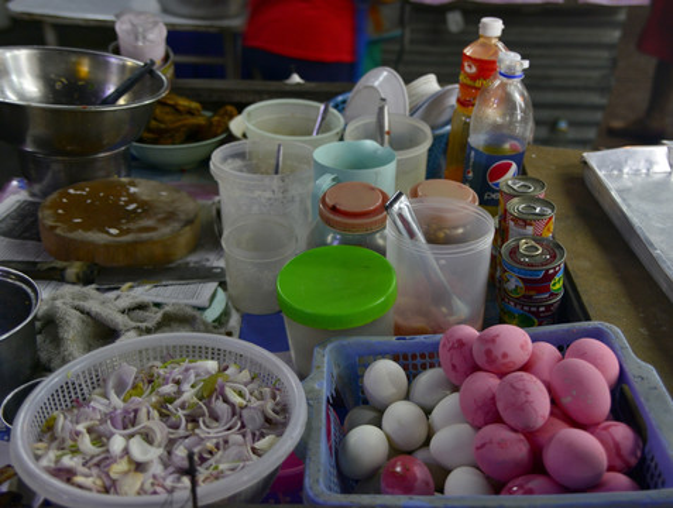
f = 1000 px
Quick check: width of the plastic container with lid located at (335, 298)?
0.4ft.
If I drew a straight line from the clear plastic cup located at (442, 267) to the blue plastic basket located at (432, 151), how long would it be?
1.4ft.
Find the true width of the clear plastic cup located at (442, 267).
0.4ft.
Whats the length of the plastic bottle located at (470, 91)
0.8ft.
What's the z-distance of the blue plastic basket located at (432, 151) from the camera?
5.2ft.
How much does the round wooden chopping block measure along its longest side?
0.8ft.
